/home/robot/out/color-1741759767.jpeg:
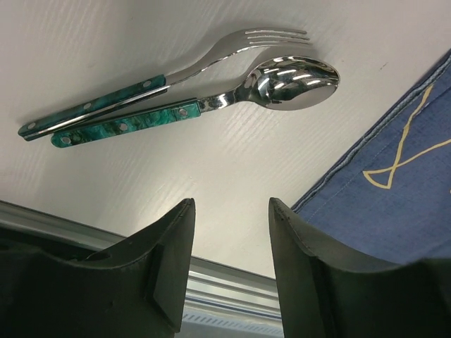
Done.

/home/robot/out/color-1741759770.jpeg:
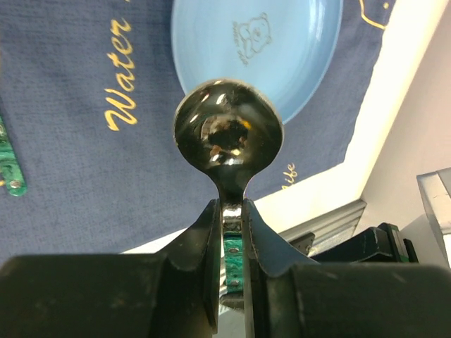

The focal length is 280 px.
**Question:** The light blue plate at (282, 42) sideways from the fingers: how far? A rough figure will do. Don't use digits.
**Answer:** Five centimetres to the right

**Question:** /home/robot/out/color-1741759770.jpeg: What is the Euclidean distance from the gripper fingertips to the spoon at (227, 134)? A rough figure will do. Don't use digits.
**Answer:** Five centimetres

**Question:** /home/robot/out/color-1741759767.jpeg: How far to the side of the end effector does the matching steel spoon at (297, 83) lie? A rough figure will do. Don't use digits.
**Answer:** Four centimetres to the right

